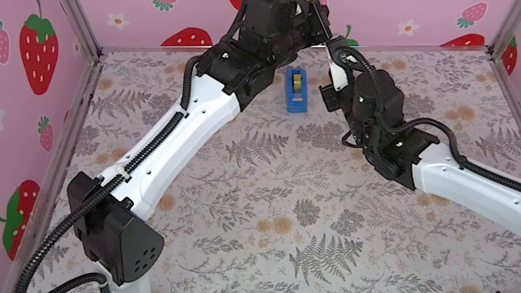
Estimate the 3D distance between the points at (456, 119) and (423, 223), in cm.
31.2
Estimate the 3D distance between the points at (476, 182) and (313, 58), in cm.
73.0
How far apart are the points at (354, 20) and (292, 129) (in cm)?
37.7
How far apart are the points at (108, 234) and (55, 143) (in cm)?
73.5
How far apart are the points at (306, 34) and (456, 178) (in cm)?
29.0
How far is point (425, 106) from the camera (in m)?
1.104
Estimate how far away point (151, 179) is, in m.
0.466
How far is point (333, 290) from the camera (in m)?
0.819
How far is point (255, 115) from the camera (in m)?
1.083
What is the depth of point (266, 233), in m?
0.889
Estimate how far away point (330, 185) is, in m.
0.963
